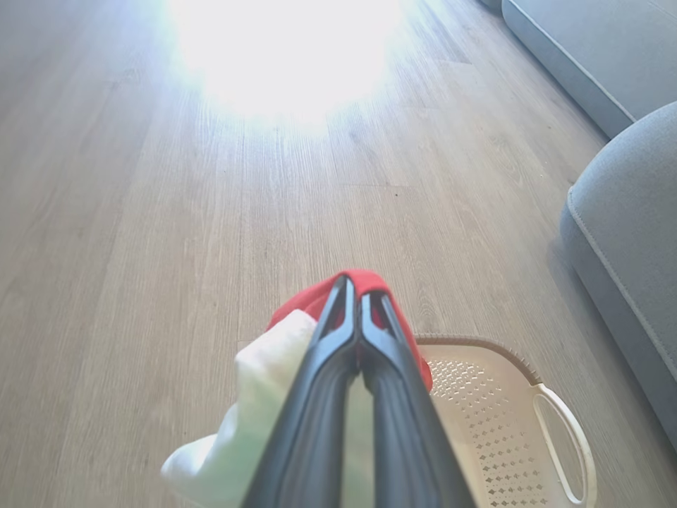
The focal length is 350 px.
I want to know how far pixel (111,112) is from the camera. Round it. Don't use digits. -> Seventy-three centimetres.
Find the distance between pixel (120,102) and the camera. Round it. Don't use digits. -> Seventy-five centimetres.
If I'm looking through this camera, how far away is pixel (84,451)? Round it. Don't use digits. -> Forty centimetres.
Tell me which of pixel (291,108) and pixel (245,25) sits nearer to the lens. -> Pixel (291,108).
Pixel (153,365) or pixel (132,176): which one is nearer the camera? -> Pixel (153,365).
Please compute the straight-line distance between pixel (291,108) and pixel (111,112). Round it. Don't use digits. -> Thirty-seven centimetres.
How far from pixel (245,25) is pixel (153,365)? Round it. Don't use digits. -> One hundred one centimetres.
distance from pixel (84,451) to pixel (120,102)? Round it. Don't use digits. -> Sixty-seven centimetres.
